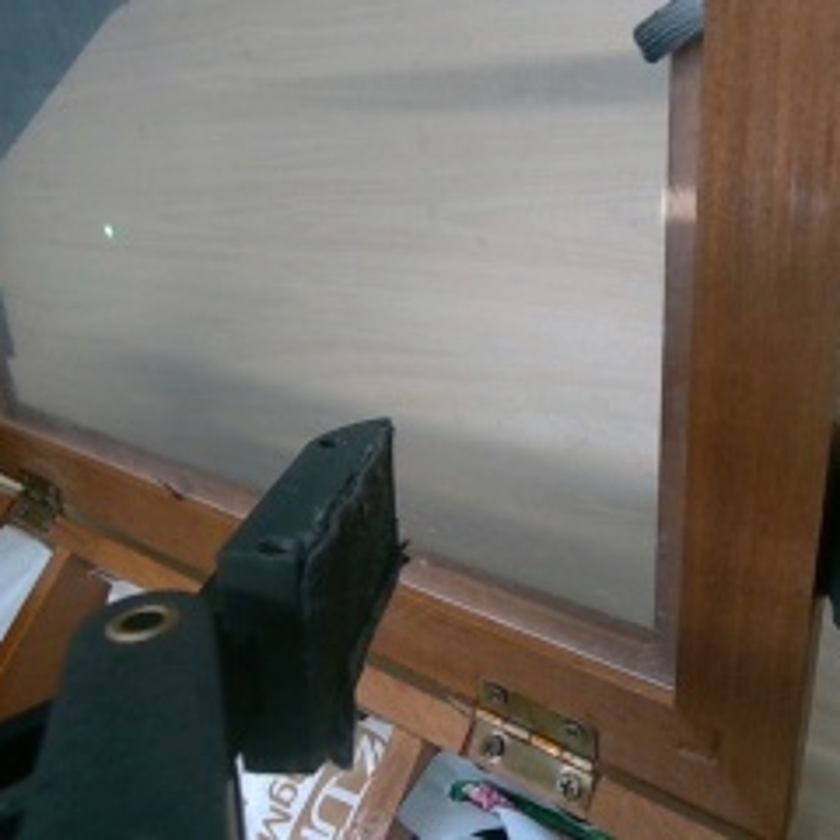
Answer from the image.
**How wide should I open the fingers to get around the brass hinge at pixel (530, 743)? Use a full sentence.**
The brass hinge at pixel (530, 743) measures 1 cm across.

